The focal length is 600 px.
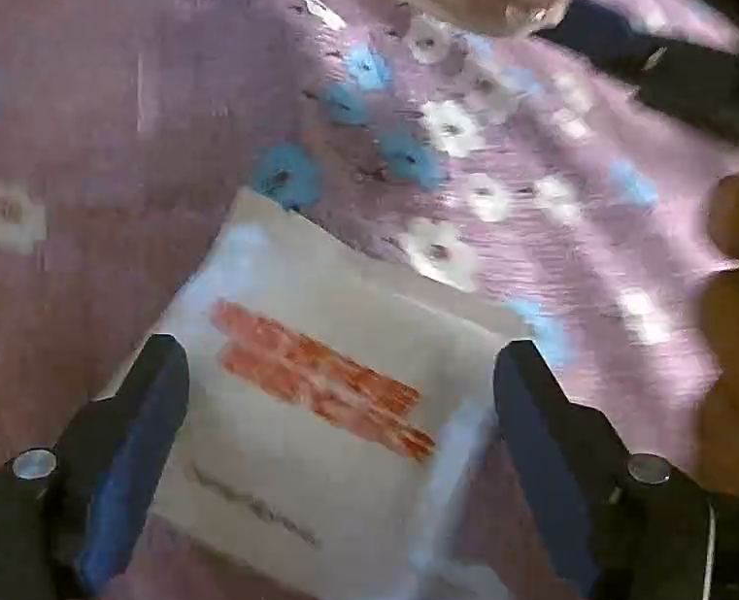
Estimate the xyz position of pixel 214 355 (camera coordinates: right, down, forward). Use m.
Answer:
(-0.033, 0.012, 0.124)

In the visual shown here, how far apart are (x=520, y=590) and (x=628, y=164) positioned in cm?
16.6

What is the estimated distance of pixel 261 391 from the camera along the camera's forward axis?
0.123 m

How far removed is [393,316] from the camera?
142mm

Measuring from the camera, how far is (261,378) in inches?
4.91

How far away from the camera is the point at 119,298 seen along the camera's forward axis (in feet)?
0.401

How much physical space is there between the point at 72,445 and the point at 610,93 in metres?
0.246

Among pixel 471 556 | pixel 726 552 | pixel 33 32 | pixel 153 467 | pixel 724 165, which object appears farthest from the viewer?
pixel 724 165

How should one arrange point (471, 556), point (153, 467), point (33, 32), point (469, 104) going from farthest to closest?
point (469, 104) → point (33, 32) → point (471, 556) → point (153, 467)

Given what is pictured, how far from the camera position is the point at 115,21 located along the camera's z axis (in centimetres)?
15.7

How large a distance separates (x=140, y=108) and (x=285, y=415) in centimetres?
9.0

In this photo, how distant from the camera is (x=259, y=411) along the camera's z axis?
0.398ft

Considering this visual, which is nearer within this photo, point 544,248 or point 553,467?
point 553,467

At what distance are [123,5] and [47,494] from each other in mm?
154

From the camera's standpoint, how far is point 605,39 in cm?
14.7

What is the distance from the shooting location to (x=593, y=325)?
0.560ft

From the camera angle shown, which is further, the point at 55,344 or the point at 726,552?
the point at 55,344

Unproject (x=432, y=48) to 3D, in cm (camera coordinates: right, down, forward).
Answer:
(2.4, -9.1, 20.4)

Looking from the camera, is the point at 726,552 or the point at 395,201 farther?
the point at 395,201

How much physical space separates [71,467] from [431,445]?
0.077 m

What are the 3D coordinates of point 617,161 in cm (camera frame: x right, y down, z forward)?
(9.7, -5.1, 21.4)

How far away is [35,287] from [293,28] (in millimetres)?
119

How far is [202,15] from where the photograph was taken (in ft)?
0.556
